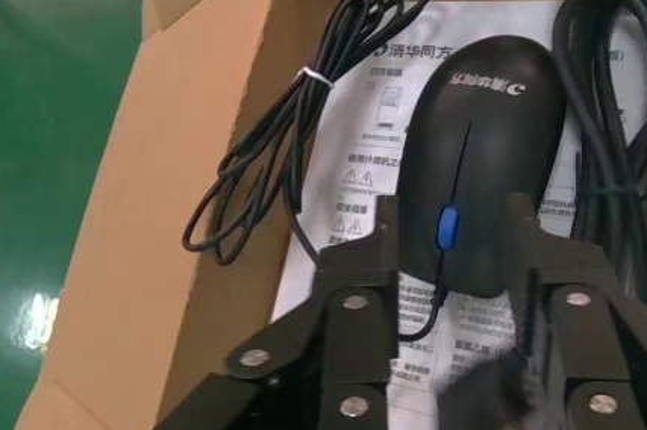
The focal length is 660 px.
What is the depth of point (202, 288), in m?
0.291
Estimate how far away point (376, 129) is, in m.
0.320
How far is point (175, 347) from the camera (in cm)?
28.3
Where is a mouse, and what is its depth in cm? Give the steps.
Location: (481, 149)
Opposite edges: (438, 291), (513, 36)
Size in the image = √((513 - 438)² + (291 - 36)²) = 266 px
Physical size ≈ 10.8 cm
Depth = focal length × physical size / size in the image = 660 × 10.8 / 266 = 26.8 cm
